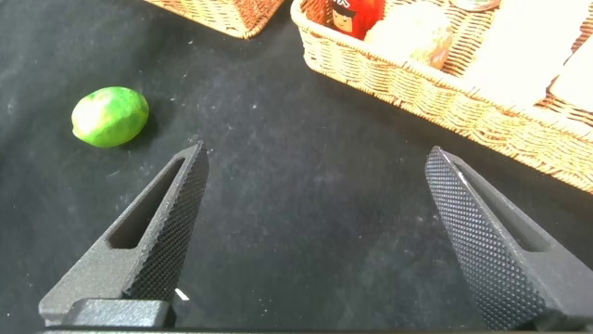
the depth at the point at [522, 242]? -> Seen from the camera, the point at [522, 242] lies at a depth of 0.082 m.
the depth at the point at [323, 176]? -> Seen from the camera, the point at [323, 176] lies at a depth of 0.297 m.
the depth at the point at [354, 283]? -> Seen from the camera, the point at [354, 283] lies at a depth of 0.254 m.
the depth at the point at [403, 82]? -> Seen from the camera, the point at [403, 82] lies at a depth of 0.267 m.
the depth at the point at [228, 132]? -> Seen from the camera, the point at [228, 132] lies at a depth of 0.344 m.
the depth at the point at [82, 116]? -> Seen from the camera, the point at [82, 116] lies at a depth of 0.328 m.
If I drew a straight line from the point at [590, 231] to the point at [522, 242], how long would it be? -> Going straight from the point at [590, 231] to the point at [522, 242] covers 0.219 m.
